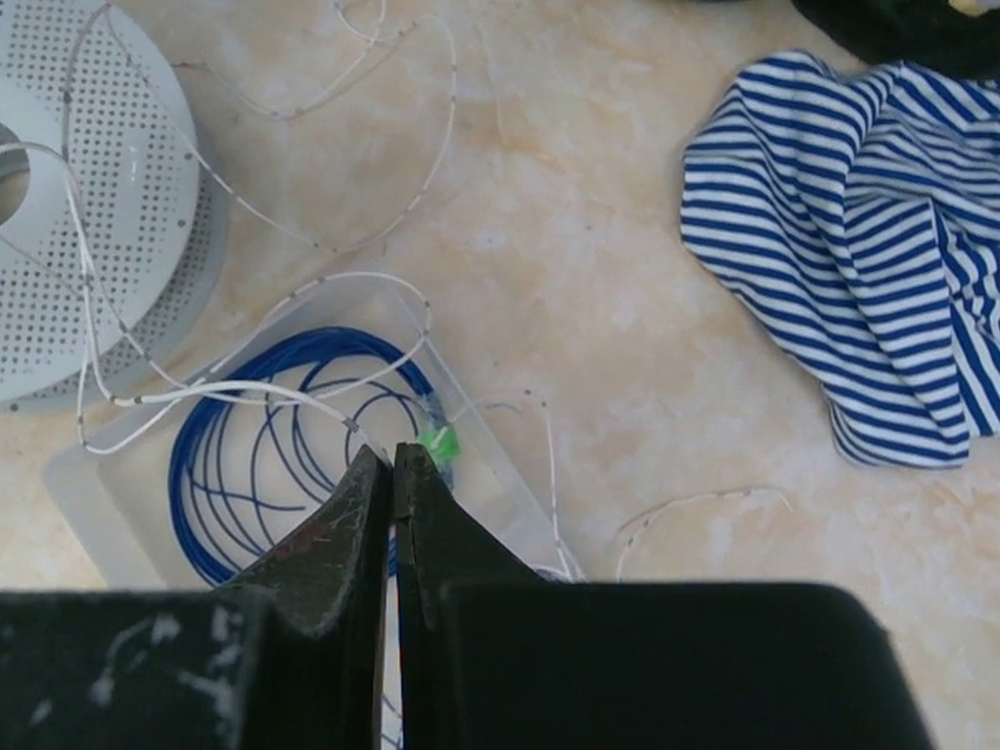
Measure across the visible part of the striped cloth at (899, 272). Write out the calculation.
Real size: about 21.1 cm
Opposite edges: (899, 63), (899, 465)
Size in the image = 465 - 63 = 402 px
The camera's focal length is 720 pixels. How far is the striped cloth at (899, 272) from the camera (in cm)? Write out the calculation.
Distance = focal length * real size / size in the image = 720 * 21.1 / 402 = 37.8 cm
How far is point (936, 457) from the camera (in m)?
0.352
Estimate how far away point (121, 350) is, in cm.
35.9
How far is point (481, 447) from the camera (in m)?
0.366
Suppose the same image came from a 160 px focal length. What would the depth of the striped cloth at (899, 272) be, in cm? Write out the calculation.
Distance = focal length * real size / size in the image = 160 * 21.1 / 402 = 8.4 cm
